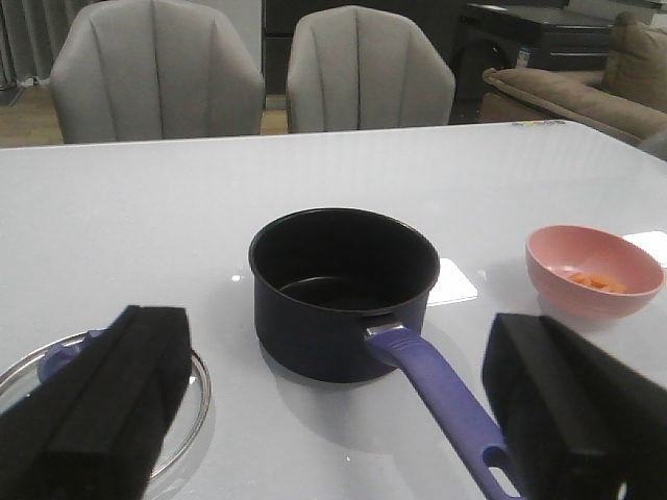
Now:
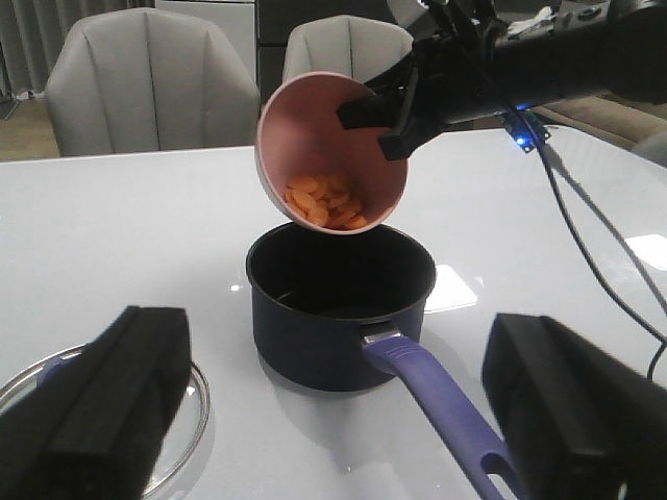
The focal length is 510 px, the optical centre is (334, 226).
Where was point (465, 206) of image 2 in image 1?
[469, 200]
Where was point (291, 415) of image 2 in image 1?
[291, 405]
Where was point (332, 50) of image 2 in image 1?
[339, 40]
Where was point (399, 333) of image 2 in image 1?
[402, 326]
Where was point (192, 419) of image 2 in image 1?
[192, 409]
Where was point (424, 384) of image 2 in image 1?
[426, 377]
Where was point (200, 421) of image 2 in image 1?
[200, 411]
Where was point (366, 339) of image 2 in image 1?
[368, 330]
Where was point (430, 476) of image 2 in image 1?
[430, 468]
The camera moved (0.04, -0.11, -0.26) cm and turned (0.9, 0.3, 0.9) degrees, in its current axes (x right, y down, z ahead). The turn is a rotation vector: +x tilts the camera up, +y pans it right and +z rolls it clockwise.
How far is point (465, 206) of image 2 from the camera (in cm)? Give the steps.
Same point in image 1: (469, 200)
Lens distortion: small
Without the rotation = (469, 200) rotated by (-0.9, -0.3, -0.9) degrees = (466, 206)
Disparity in x = 466 - 465 = 1 px, too small to triangulate
Depth ≈ 77.1 cm
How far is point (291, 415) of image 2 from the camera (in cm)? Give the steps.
Same point in image 1: (291, 405)
Lens distortion: small
Without the rotation = (291, 405) rotated by (-0.9, -0.3, -0.9) degrees = (291, 415)
Disparity in x = 291 - 291 = 0 px, too small to triangulate
Depth ≈ 41.4 cm
